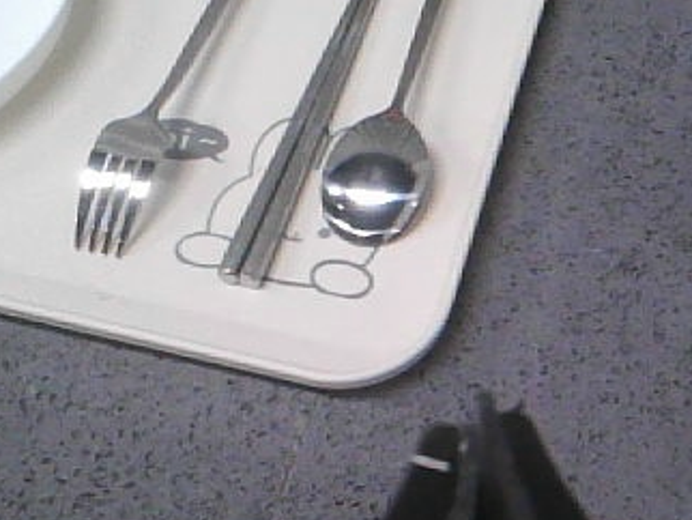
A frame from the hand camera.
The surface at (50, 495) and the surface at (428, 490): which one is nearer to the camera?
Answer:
surface at (428, 490)
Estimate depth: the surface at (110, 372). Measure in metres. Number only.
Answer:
0.339
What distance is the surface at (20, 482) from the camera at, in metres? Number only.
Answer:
0.323
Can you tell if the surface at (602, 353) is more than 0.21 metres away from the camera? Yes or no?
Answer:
yes
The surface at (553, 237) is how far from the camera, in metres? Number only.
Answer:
0.351
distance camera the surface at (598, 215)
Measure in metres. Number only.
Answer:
0.354
